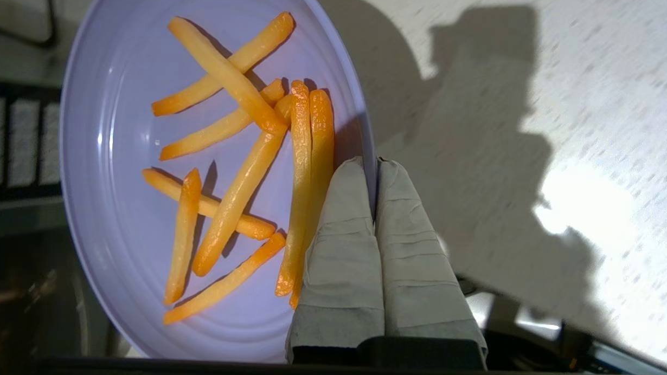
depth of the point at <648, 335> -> 210 millimeters
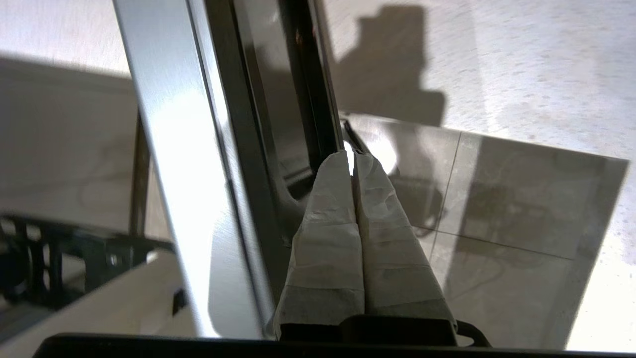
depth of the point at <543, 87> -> 319 millimeters
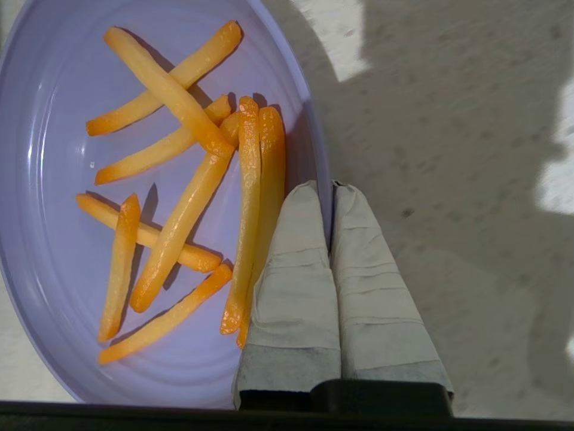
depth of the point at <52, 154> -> 206 millimeters
